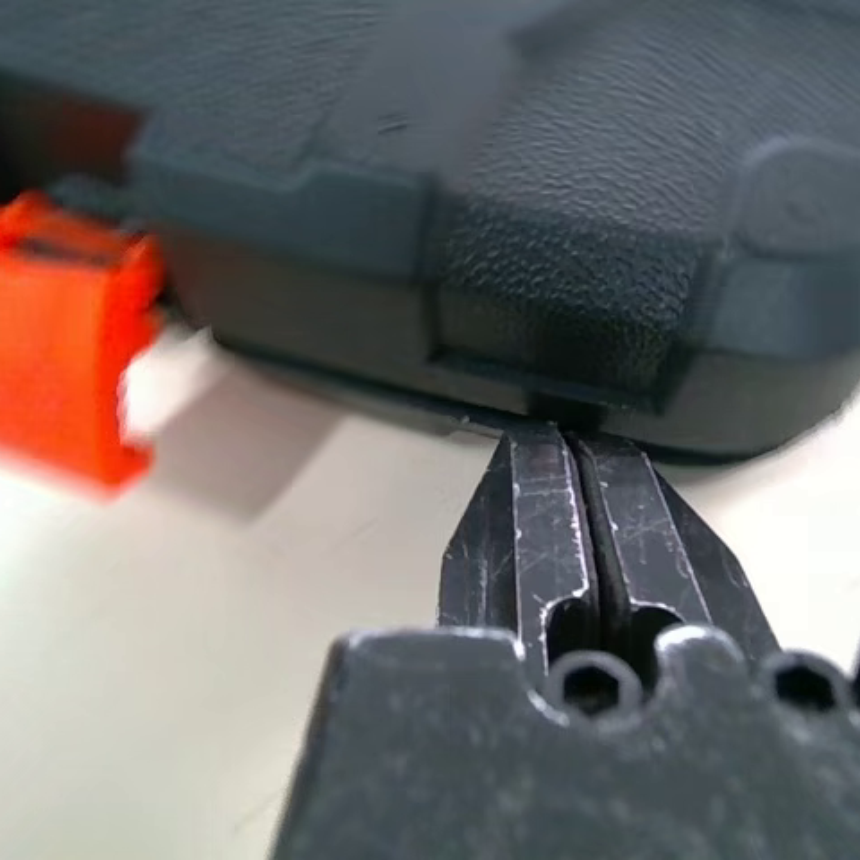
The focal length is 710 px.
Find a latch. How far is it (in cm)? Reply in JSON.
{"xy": [45, 343], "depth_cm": 9.3}
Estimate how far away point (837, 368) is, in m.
0.08
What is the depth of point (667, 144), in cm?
8.6
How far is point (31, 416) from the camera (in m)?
0.10
